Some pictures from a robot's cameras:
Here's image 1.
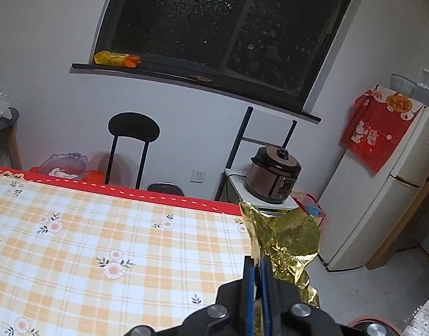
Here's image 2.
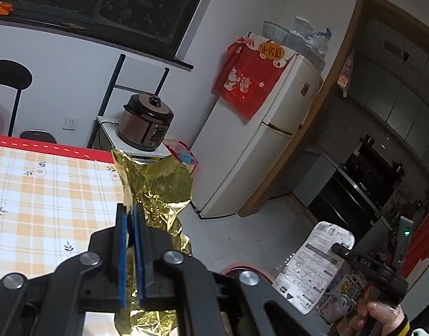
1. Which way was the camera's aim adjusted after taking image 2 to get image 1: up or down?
up
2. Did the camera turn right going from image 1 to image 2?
yes
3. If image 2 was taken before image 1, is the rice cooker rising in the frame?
no
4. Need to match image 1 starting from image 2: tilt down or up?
up
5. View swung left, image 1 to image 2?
no
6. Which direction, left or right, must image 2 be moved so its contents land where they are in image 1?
right
